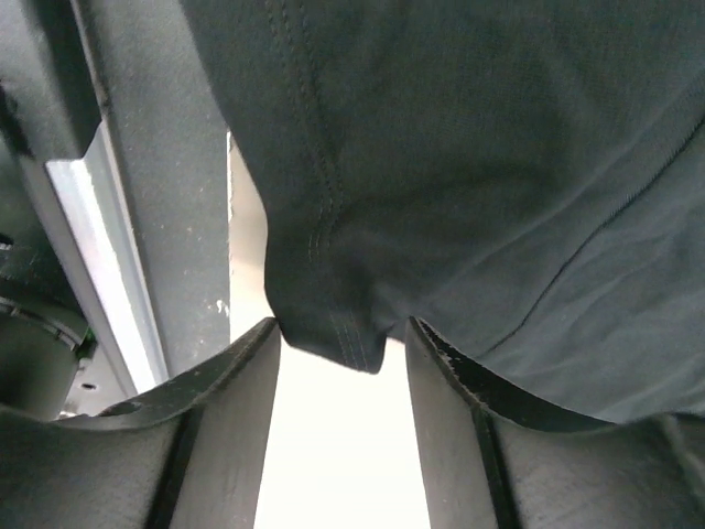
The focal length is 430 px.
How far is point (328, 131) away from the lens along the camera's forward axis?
11.4cm

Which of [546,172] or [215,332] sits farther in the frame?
[215,332]

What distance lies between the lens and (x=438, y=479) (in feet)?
0.32

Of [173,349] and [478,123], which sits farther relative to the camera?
[173,349]

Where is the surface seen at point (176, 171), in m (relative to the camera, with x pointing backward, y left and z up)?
(-0.144, 0.059, 0.032)

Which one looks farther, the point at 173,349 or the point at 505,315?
the point at 173,349

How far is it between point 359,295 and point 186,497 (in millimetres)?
94

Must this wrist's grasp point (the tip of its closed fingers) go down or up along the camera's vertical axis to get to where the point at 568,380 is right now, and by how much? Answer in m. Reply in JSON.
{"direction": "down", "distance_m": 0.037}

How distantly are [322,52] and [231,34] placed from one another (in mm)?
20

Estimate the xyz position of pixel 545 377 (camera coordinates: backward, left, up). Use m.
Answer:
(-0.214, -0.096, -0.054)

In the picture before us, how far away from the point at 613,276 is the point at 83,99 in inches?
7.10

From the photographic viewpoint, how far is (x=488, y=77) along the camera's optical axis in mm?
101

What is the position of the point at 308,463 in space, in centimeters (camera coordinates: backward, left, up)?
(-31.3, 3.2, -14.2)

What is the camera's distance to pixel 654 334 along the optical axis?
0.19 m

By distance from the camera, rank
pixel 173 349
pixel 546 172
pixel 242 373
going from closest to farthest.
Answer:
pixel 242 373, pixel 546 172, pixel 173 349

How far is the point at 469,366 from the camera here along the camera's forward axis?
10.0cm

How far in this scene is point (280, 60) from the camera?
3.95 inches

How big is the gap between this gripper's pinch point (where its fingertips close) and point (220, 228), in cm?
6.0

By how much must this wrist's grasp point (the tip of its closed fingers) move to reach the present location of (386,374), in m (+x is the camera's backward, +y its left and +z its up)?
(-0.064, -0.020, -0.032)

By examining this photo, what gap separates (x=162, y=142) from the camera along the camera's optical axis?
13.5cm

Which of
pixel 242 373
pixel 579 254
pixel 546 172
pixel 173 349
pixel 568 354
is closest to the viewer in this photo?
pixel 242 373

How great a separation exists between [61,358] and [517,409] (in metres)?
0.15

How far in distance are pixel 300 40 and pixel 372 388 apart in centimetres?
17.2

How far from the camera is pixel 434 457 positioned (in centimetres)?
10.2

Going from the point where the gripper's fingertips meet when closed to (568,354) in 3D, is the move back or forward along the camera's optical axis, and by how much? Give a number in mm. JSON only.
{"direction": "forward", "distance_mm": 50}

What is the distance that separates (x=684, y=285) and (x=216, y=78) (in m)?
0.18

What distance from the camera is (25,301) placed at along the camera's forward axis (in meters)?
0.14
